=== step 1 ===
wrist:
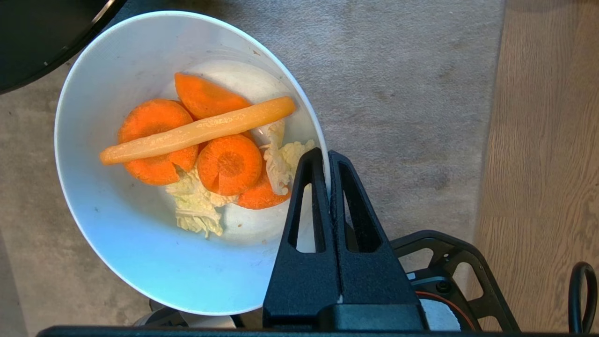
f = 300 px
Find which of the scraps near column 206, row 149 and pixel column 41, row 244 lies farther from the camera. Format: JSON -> {"estimate": "pixel column 41, row 244"}
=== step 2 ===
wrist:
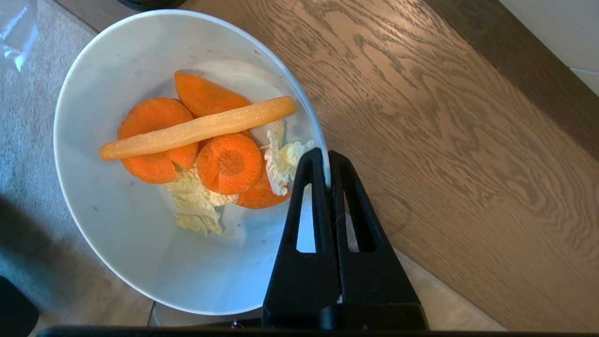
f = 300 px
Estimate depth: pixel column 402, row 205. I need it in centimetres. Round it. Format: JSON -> {"estimate_cm": 72}
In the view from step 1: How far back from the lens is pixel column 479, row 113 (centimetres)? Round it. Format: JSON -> {"estimate_cm": 68}
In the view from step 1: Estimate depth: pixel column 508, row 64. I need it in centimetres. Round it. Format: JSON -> {"estimate_cm": 65}
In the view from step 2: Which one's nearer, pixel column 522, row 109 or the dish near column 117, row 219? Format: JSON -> {"estimate": "dish near column 117, row 219"}
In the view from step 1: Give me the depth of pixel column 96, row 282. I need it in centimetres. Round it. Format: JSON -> {"estimate_cm": 99}
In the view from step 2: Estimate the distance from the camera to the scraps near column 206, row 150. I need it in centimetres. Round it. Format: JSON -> {"estimate_cm": 14}
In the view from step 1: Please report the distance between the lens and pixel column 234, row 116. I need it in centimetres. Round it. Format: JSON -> {"estimate_cm": 13}
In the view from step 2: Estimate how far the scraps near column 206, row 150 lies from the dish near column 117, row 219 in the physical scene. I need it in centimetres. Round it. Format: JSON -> {"estimate_cm": 6}
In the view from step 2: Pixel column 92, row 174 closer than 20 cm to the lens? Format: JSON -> {"estimate": true}
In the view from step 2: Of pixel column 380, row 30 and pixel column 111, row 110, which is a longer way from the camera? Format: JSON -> {"estimate": "pixel column 380, row 30"}
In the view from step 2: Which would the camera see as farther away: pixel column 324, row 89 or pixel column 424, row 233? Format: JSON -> {"estimate": "pixel column 424, row 233"}
